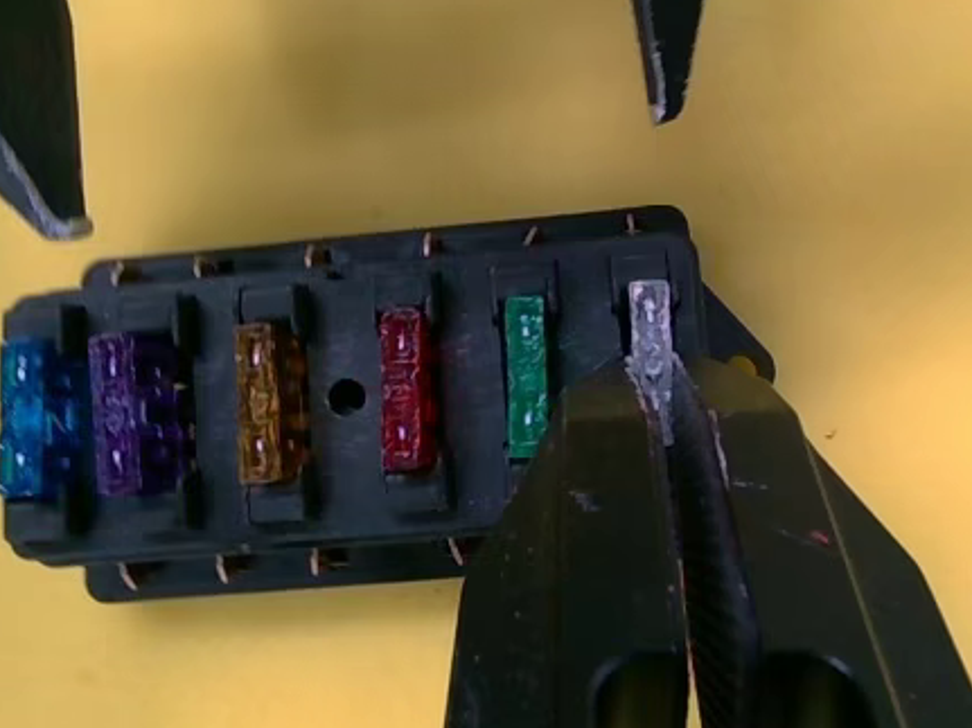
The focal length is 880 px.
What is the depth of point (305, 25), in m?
0.146
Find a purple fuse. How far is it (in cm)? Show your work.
Position in the image: (140, 402)
Opposite edges: (136, 334), (147, 494)
Size in the image = sqrt((147 - 136)^2 + (494 - 334)^2) = 160 px
Real size: about 2.1 cm
Distance from the camera = focal length * real size / size in the image = 880 * 2.1 / 160 = 11.6 cm
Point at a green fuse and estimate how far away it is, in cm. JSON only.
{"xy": [526, 386], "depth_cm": 11.5}
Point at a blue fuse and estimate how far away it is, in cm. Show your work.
Position in the image: (41, 420)
Opposite edges: (37, 498), (44, 340)
Size in the image = sqrt((44 - 37)^2 + (498 - 340)^2) = 158 px
Real size: about 2.1 cm
Distance from the camera = focal length * real size / size in the image = 880 * 2.1 / 158 = 11.7 cm
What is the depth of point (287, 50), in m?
0.146
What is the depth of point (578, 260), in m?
0.120
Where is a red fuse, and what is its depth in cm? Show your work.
Position in the image: (407, 352)
Opposite edges: (406, 307), (410, 471)
Size in the image = sqrt((410 - 406)^2 + (471 - 307)^2) = 164 px
Real size: about 2.2 cm
Distance from the camera = focal length * real size / size in the image = 880 * 2.2 / 164 = 11.8 cm
